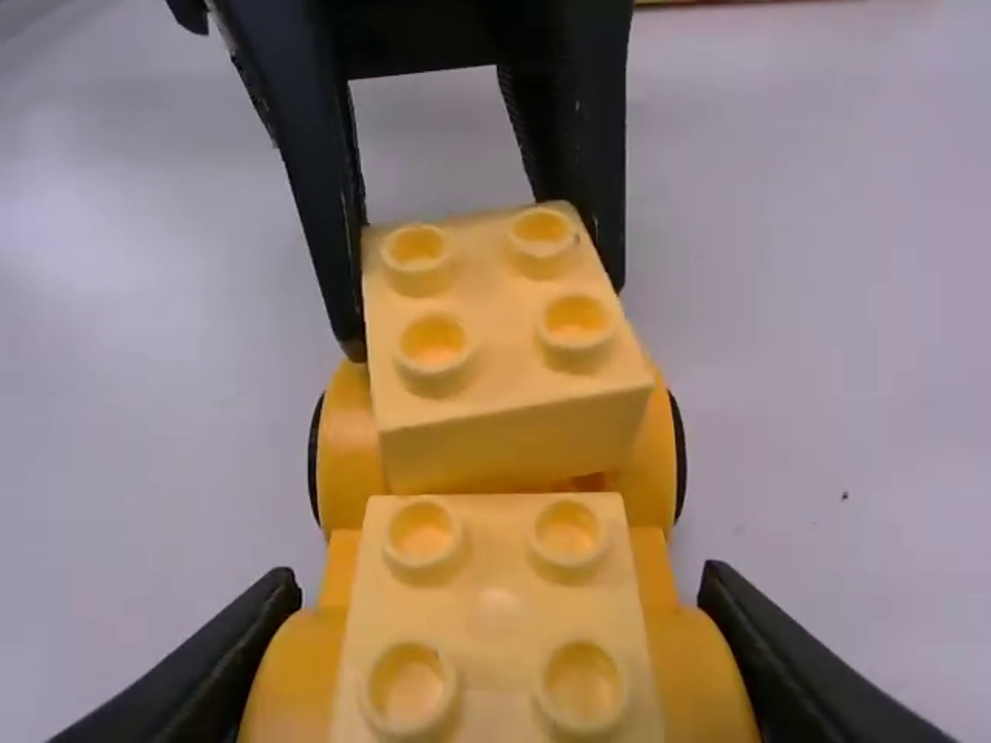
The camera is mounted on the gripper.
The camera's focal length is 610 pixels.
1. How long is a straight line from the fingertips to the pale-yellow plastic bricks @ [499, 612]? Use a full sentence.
The gap from the gripper tips to the pale-yellow plastic bricks @ [499, 612] is around 2.9 centimeters.
